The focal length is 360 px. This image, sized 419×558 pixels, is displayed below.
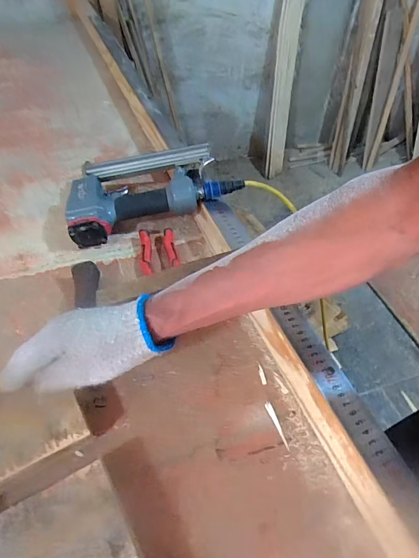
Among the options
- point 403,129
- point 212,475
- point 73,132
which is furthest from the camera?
point 403,129

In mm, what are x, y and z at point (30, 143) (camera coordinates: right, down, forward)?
(-369, -278, 745)

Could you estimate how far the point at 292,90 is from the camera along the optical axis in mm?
1894

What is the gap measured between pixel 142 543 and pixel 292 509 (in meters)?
0.141

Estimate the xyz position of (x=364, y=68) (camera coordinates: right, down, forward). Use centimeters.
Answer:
(74.4, -101.2, 173.9)

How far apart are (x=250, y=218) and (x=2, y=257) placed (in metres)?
1.414

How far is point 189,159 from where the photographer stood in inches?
23.51

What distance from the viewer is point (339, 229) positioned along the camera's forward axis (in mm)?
306

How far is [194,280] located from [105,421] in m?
0.190

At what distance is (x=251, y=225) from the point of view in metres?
1.818

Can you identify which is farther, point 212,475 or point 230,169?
point 230,169

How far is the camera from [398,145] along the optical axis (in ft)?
7.538

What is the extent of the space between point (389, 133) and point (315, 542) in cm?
240.8

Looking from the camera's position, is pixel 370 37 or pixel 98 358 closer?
pixel 98 358

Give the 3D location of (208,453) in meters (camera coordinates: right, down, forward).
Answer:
(-0.001, 0.180, 0.372)

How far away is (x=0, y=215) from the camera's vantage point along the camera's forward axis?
59.4 cm

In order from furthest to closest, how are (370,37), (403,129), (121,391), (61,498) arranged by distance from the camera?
(403,129)
(370,37)
(121,391)
(61,498)

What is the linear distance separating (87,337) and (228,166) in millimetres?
1980

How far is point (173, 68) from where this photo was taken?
1725 millimetres

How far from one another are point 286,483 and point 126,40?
186.8 centimetres

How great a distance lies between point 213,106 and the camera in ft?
6.407

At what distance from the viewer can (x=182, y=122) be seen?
6.623 ft

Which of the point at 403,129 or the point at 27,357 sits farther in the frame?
the point at 403,129
